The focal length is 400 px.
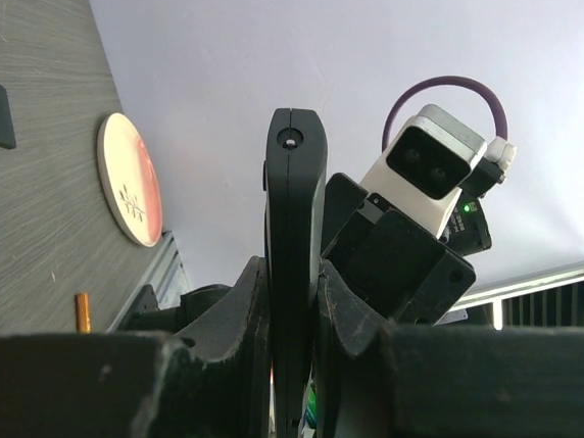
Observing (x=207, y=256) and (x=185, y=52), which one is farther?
(x=207, y=256)

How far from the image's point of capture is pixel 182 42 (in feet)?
2.265

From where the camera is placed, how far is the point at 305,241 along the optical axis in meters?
0.092

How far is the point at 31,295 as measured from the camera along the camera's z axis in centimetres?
34.5

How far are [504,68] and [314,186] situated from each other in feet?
2.749

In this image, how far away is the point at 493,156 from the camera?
21.4 centimetres

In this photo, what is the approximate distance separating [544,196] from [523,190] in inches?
2.17

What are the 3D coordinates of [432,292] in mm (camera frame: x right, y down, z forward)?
(75, 39, 213)

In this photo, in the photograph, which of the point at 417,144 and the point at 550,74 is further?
the point at 550,74

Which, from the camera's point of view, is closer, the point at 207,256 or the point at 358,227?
the point at 358,227

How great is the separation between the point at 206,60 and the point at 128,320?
1.489 feet

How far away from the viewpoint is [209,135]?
74.7 cm

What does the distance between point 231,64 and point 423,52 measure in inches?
14.06

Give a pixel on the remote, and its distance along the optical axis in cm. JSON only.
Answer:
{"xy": [296, 204], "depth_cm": 8.8}

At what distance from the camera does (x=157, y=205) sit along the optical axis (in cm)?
71.8

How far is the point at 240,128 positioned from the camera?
0.750m

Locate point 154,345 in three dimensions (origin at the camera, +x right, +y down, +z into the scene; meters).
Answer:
(-0.011, 0.011, 0.034)

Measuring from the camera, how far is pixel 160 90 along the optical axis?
710mm
